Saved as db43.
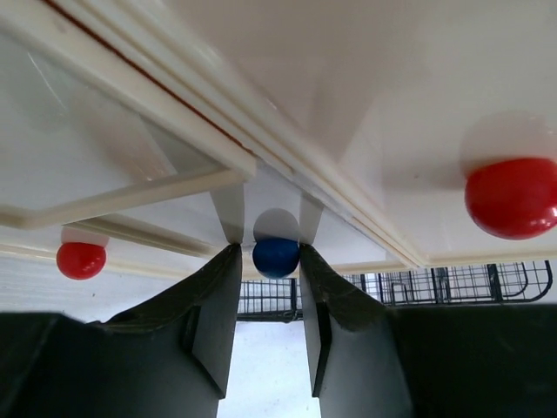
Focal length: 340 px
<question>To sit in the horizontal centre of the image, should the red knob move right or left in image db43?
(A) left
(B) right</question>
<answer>(A) left</answer>
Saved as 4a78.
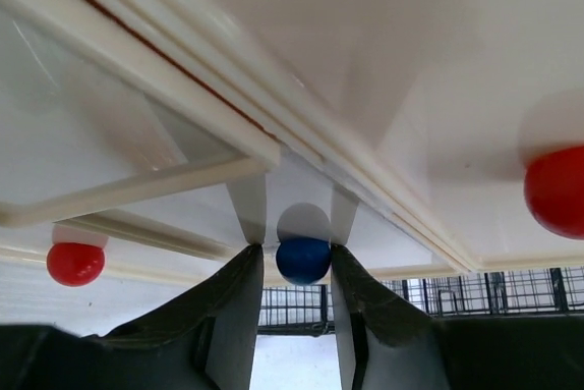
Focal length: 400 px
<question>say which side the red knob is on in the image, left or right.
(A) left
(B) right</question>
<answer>(B) right</answer>
